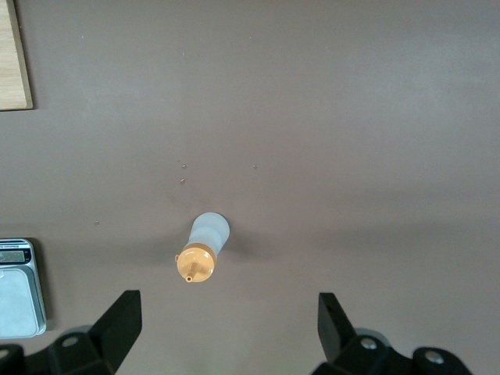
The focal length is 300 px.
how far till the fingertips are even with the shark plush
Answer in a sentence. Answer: This image doesn't seem to have a shark plush in it.
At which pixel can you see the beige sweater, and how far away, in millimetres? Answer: This image doesn't seem to have a beige sweater in it.
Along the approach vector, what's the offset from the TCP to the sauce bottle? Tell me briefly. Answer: Around 244 millimetres forward.
